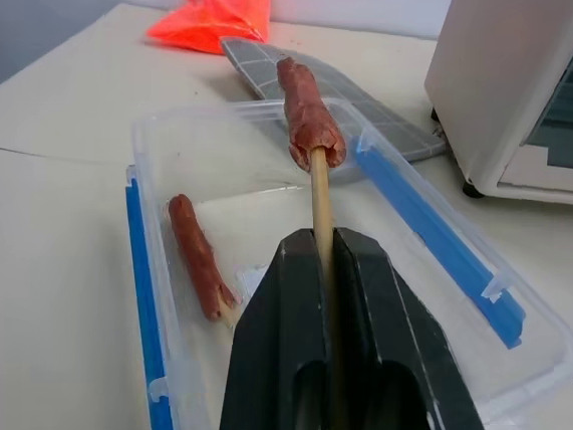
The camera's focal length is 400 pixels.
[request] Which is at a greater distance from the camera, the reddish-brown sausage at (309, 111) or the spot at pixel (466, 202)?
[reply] spot at pixel (466, 202)
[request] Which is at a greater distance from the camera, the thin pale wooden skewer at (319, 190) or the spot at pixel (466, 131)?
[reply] spot at pixel (466, 131)
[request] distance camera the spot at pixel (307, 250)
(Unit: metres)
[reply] 0.080
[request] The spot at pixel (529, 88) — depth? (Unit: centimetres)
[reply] 22.8
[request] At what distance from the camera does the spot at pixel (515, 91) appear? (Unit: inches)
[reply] 9.5
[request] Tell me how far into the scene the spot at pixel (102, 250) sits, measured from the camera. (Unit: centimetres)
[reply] 22.7
